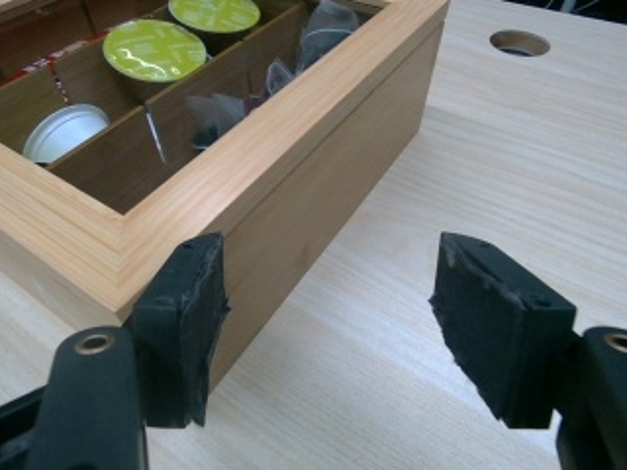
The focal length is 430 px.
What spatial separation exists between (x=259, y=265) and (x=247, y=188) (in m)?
0.04

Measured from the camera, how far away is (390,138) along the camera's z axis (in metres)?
0.25

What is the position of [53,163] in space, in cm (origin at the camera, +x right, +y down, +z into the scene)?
(-9.9, -2.7, 15.7)

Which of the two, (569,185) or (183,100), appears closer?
(183,100)

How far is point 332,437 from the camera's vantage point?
166 mm

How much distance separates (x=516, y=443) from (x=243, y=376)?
0.362 feet

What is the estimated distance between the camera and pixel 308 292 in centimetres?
20.9

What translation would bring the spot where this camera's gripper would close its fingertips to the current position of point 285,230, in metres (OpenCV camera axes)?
(-0.015, -0.008, 0.059)

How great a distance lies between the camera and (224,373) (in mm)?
179

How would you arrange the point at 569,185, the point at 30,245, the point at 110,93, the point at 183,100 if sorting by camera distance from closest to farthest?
the point at 30,245, the point at 183,100, the point at 110,93, the point at 569,185

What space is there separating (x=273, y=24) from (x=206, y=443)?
211mm

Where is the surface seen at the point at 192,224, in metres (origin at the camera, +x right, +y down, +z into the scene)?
(-0.035, -0.003, 0.122)

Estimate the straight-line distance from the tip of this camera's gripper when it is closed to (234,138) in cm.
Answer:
6.2

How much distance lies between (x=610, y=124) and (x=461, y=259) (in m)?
0.30

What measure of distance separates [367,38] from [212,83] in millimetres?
78

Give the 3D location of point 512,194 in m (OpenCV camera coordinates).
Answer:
(0.116, -0.024, 0.255)

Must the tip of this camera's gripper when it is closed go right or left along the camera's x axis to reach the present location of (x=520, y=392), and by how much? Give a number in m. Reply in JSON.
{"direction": "right", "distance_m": 0.028}

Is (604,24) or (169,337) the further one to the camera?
(604,24)

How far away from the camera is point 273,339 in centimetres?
19.3

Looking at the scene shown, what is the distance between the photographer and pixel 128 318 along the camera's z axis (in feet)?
0.33

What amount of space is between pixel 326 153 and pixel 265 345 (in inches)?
3.49

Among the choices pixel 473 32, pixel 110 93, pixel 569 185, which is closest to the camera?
pixel 110 93

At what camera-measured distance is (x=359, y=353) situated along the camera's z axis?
190 millimetres

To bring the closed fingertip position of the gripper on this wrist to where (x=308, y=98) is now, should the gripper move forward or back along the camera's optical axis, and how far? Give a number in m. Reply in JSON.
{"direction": "forward", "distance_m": 0.053}

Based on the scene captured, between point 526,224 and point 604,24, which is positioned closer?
point 526,224

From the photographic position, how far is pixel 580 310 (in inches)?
8.09

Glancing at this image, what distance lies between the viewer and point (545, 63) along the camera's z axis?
14.02 inches
